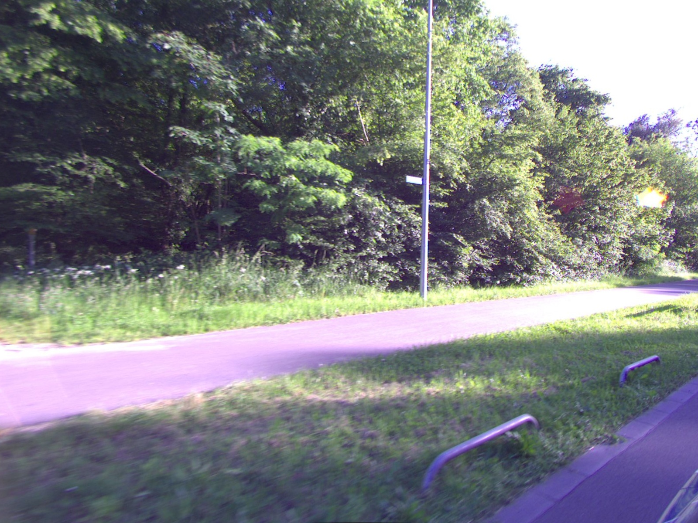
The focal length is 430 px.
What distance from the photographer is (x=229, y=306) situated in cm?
831

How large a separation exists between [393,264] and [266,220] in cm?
387

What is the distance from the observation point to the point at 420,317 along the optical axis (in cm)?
906

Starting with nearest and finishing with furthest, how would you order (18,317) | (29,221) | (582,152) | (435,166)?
(18,317)
(29,221)
(435,166)
(582,152)

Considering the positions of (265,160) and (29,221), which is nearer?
(265,160)

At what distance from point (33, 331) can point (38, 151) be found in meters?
8.33

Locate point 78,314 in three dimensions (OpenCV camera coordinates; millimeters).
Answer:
(-4758, 897, 7781)

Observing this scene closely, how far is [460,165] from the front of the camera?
12.6 m

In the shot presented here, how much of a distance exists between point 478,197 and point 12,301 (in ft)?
39.4

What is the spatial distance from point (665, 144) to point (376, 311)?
35695mm

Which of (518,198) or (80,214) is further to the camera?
(518,198)

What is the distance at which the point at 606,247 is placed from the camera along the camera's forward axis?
796 inches

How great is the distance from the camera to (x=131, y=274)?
32.6 ft

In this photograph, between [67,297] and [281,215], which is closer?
[67,297]

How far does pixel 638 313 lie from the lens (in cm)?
1047

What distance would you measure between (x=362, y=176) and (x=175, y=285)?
16.6 feet

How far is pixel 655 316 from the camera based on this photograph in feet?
34.6

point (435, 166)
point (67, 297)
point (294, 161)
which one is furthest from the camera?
point (435, 166)

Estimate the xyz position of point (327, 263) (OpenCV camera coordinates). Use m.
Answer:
(-0.54, 0.05, 11.30)

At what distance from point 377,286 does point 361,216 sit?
2180mm

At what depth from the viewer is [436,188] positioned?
13.0m

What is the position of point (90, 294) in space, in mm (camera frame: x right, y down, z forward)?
(-5283, 647, 9010)

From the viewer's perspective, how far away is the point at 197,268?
10381 millimetres
